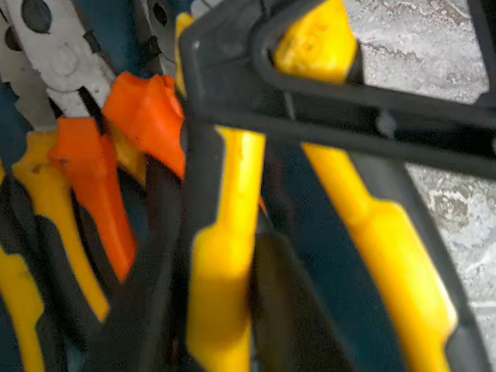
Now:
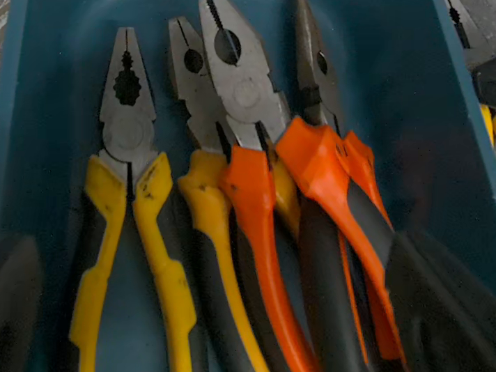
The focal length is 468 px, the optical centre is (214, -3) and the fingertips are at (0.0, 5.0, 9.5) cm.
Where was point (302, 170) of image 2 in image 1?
[131, 126]
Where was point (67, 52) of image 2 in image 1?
out of view
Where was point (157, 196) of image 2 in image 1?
out of view
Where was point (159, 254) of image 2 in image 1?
out of view
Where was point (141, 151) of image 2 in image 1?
out of view
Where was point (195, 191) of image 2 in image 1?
[28, 175]
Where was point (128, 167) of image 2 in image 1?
out of view
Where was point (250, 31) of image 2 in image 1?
out of view
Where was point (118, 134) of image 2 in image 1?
out of view
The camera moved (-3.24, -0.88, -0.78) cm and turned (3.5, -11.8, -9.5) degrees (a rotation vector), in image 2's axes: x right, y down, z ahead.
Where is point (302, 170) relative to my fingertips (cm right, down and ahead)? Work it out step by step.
In image 1: (131, 126)
Lens distortion: small
Without the rotation = (131, 126) rotated by (-3.5, 11.8, 9.5) degrees = (205, 147)
Parallax in x = 205 - 302 = -97 px
Pixels from centre = 205 - 214 = -9 px
Depth = (focal length * move right - pixels from centre * move ahead) / parallax = (468 * (-3.24) - (-9) * (-0.78)) / (-97) = (-1516.32 - 7.02) / (-97) = -1523.34 / (-97) = 15.7 cm
Right of the camera ~ 3.0 cm
Down from the camera ~ 5.5 cm
Offset = (right, down, depth) - fingertips = (3.0, 5.5, 15.7) - (0.0, 5.0, 9.5) = (3.0, 0.5, 6.2) cm
Between the fingers? no
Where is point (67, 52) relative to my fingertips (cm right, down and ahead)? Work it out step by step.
In image 1: out of view, so can't triangulate
Depth ~ 20.5 cm
Right of the camera = (x - centre x) * depth / focal length = (67 - 214) * 20.5 / 468 = -6.4 cm
Down from the camera = (y - centre y) * depth / focal length = (52 - (-3)) * 20.5 / 468 = 2.4 cm
Offset = (right, down, depth) - fingertips = (-6.4, 2.4, 20.5) - (0.0, 5.0, 9.5) = (-6.4, -2.6, 11.0) cm
Between the fingers? no
